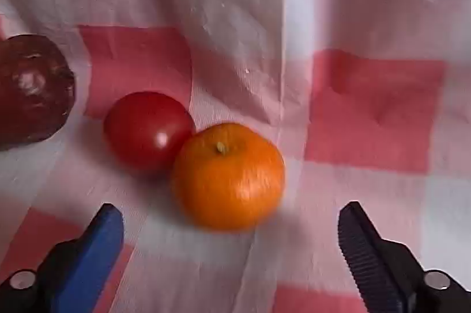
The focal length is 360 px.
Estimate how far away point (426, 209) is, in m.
0.13
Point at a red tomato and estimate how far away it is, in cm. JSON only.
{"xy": [145, 128], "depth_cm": 13.5}
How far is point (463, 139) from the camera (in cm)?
13.1
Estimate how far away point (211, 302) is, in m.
0.12
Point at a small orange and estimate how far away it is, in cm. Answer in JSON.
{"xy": [229, 172], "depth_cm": 11.7}
